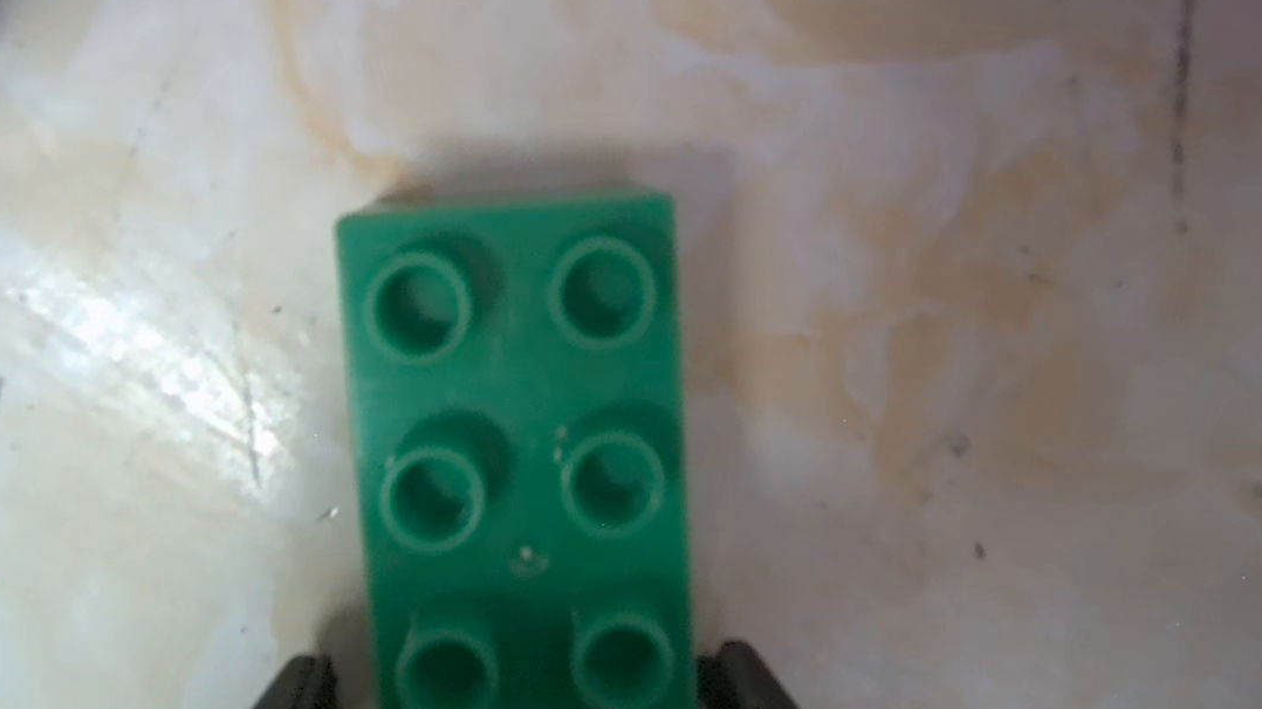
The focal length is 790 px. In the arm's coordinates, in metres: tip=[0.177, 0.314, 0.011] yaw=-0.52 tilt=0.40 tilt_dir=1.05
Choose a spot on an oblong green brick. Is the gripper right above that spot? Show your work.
Oblong green brick: pixel (526, 534)
Where the gripper would land: (527, 703)
Offset right in the image ≈ -0.001 m
Offset up in the image ≈ 0.026 m
Image right, in the arm's axes = (cos(yaw), sin(yaw)) = (cos(-0.52), sin(-0.52)) = (0.868, -0.497)
Image up, in the arm's axes = (-sin(yaw), cos(yaw)) = (0.497, 0.868)
Move = offset right × image right + offset up × image up = -0.001 × (0.868, -0.497) + 0.026 × (0.497, 0.868) = (0.012, 0.023) m
Goal = tip + move = (0.177, 0.314) + (0.012, 0.023) = (0.189, 0.337) m
Distance to move = √(0.012² + 0.023²) = 0.026 m
Lined up (within 0.02 m)? 0.026 ≥ 0.02, so no
